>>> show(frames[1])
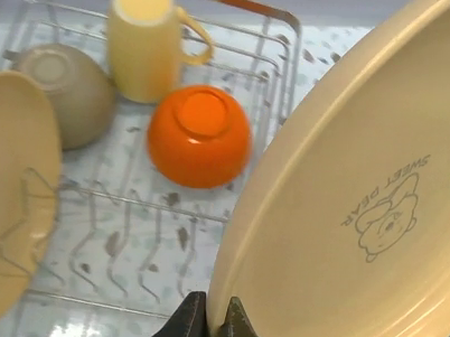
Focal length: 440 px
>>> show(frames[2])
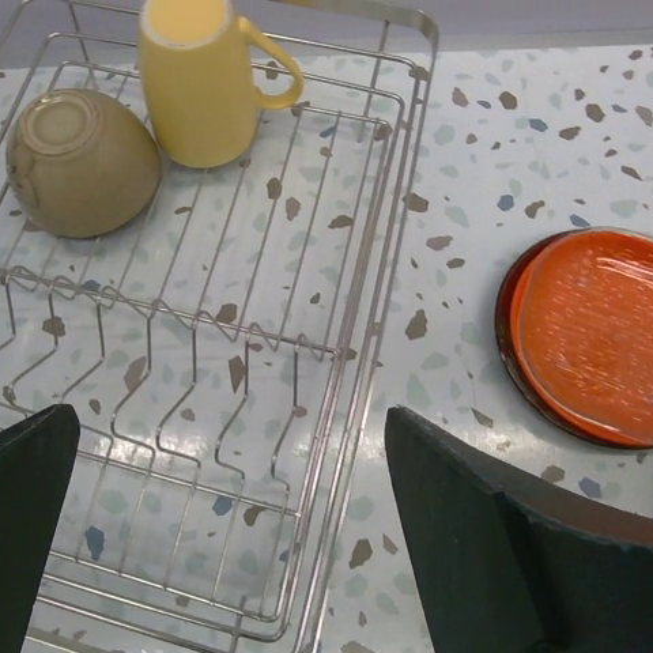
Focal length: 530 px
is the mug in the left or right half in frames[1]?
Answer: left
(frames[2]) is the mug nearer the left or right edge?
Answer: left
